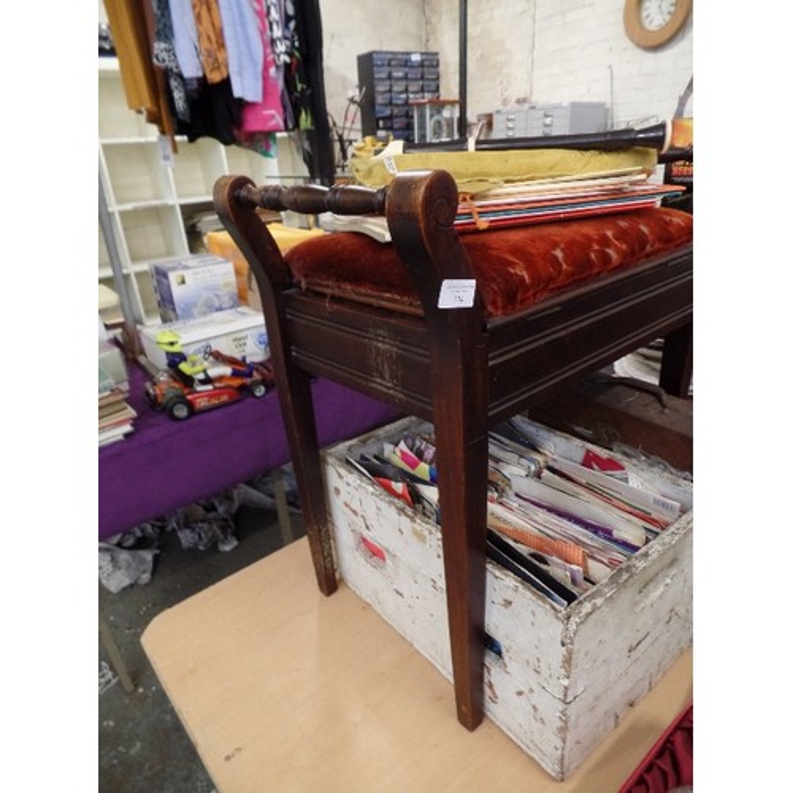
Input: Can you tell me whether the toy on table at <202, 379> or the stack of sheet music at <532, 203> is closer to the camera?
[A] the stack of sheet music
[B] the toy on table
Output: [A]
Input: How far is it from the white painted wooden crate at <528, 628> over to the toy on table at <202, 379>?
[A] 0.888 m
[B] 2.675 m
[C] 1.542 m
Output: [A]
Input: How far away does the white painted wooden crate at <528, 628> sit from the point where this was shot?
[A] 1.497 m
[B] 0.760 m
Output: [B]
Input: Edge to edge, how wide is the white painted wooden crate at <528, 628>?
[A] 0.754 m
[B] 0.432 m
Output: [B]
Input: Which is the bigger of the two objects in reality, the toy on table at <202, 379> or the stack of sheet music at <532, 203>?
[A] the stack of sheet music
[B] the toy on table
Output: [A]
